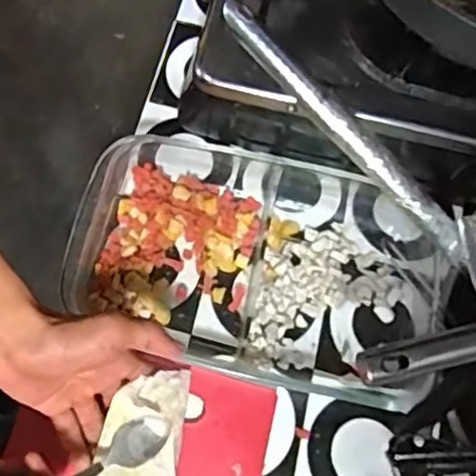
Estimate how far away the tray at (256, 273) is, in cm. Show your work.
Edge pixels: (71, 226), (445, 308)
True size ≈ 30.7 cm
Apparent size = √((445 - 71)² + (308 - 226)²) = 383 px
Focal length ≈ 640 px
Distance = focal length · true size / apparent size = 640 · 30.7 / 383 = 51.3 cm
